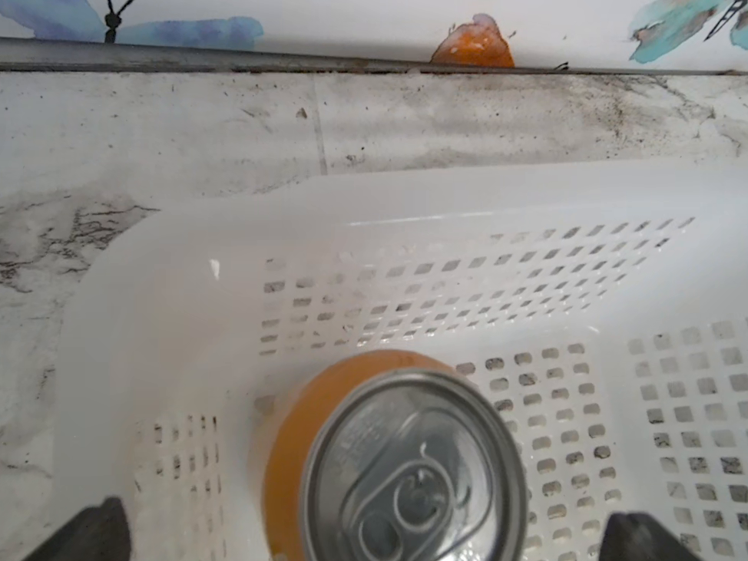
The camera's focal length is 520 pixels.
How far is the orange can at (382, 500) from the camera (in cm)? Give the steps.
Real size ≈ 6.0 cm
Edges: (263, 517), (523, 481)
Size in pixels = sqrt((523 - 263)^2 + (517 - 481)^2) = 262 px
Depth = focal length * real size / size in pixels = 520 * 6.0 / 262 = 11.9 cm
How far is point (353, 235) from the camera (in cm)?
14.7
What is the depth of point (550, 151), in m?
0.304
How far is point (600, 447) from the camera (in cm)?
25.8
